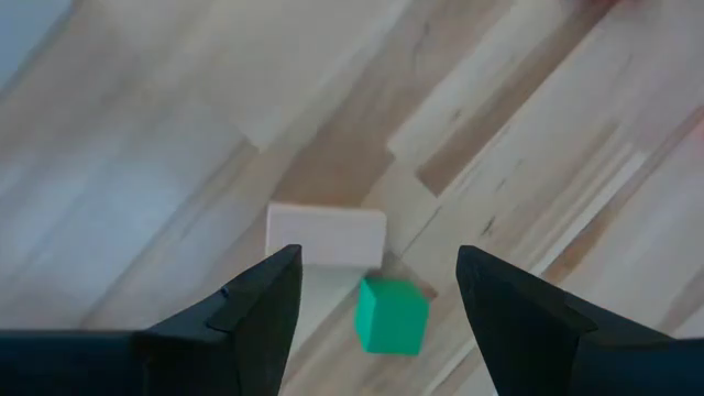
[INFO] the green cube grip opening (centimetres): 4
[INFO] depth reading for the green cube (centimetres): 18
